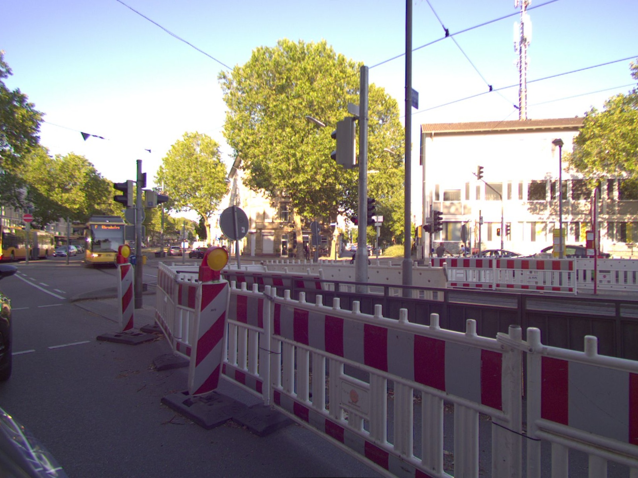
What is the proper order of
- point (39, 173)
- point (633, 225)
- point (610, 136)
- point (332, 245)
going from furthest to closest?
point (39, 173)
point (332, 245)
point (633, 225)
point (610, 136)

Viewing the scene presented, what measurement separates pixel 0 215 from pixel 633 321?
86.8m

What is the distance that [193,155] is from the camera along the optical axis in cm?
6296

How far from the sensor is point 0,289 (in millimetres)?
4488

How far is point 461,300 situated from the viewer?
35.2ft

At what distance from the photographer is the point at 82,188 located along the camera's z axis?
69.1 metres

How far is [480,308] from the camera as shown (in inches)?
367

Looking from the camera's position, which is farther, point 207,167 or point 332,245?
point 207,167

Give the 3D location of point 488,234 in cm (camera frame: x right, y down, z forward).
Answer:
(1600, -47, 3682)

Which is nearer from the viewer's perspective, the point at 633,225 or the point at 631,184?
the point at 631,184

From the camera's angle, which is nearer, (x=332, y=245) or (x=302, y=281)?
(x=302, y=281)

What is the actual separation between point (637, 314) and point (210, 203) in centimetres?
5853

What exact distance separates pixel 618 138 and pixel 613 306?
2149cm

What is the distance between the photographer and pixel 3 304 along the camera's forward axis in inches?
170

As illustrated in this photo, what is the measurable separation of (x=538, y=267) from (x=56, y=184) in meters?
77.8

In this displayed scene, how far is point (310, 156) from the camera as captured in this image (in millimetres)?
39479

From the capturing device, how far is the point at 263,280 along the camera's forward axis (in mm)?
5767

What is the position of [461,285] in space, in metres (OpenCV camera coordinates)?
(1.40, 0.44, 3.84)

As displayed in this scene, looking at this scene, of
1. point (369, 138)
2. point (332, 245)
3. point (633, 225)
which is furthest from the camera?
point (332, 245)

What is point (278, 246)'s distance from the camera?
53593 millimetres

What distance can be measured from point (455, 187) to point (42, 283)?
1279 inches

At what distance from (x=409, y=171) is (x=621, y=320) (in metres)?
6.36

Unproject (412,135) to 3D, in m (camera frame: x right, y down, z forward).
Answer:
(1.05, -1.14, 4.44)
